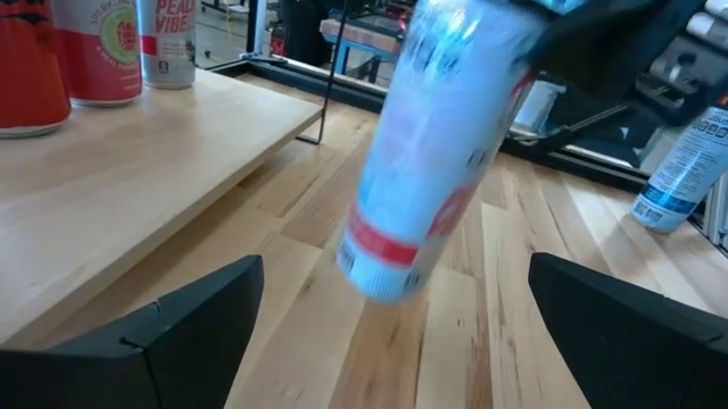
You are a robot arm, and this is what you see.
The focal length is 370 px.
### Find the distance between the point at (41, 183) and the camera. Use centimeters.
About 20.7 centimetres.

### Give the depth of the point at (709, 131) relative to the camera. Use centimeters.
I'd say 41.3 centimetres.

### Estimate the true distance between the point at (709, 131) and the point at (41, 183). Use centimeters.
roughly 61.4 centimetres

